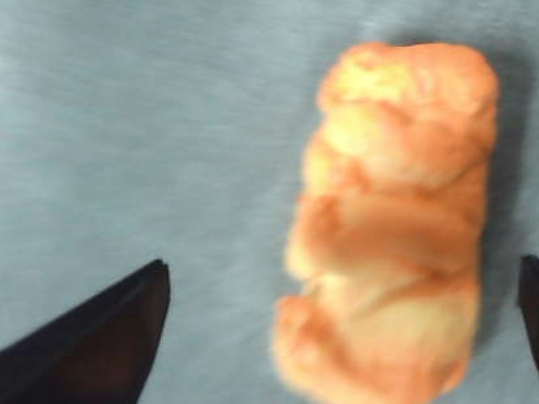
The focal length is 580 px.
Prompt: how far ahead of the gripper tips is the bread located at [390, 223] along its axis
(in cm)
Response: 4.1 cm

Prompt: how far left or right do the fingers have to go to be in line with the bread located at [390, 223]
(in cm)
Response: 1.2 cm right

